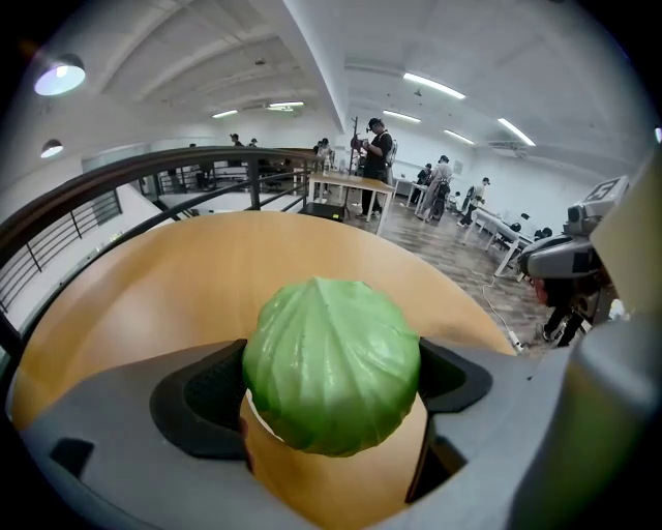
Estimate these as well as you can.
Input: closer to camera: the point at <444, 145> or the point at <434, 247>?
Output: The point at <434, 247>
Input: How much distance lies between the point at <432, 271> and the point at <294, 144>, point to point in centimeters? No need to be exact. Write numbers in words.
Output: Six hundred seventy centimetres
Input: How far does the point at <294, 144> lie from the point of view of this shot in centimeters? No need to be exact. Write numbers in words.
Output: Four hundred ninety-six centimetres
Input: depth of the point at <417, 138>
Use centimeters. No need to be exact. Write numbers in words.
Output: Four hundred forty-four centimetres
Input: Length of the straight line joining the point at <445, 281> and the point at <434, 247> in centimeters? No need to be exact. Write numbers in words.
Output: Two hundred fifty-six centimetres
